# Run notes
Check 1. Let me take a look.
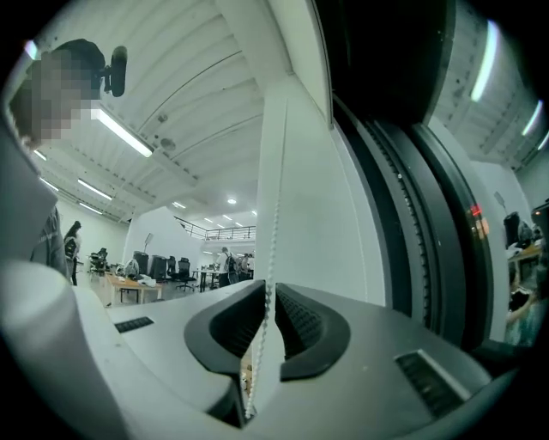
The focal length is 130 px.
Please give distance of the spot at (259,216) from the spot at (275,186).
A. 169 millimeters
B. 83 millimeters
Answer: B
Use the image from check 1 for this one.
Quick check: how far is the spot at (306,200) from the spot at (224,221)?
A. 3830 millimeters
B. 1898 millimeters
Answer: A
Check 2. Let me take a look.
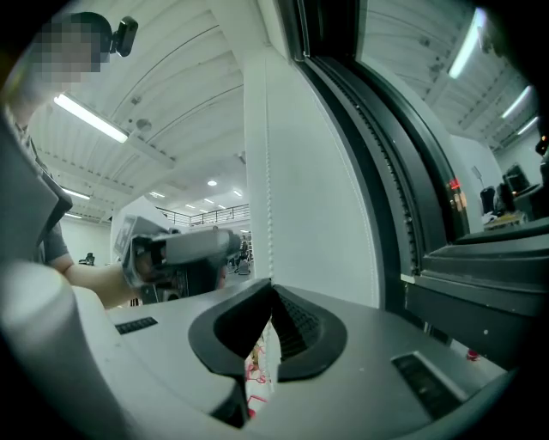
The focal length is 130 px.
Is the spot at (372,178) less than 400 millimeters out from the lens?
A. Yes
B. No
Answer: A
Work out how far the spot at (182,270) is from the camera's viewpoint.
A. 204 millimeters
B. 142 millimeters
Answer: B
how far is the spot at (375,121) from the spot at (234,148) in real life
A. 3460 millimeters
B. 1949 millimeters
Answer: B
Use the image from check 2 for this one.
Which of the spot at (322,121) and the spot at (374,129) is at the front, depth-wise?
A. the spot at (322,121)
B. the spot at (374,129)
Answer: B
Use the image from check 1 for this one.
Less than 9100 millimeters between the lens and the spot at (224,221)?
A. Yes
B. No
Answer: A
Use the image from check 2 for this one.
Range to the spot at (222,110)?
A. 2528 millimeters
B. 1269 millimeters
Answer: B
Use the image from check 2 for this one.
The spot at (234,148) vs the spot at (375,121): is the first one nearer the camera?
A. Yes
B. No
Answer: B
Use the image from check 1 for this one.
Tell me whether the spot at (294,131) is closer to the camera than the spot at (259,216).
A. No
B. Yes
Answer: A
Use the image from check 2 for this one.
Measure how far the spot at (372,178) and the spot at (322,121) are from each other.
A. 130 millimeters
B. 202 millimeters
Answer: B
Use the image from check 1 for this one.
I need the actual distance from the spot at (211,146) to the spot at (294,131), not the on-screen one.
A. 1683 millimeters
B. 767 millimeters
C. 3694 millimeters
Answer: A
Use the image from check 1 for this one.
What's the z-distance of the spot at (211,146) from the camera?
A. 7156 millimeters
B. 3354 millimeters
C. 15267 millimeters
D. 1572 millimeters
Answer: D
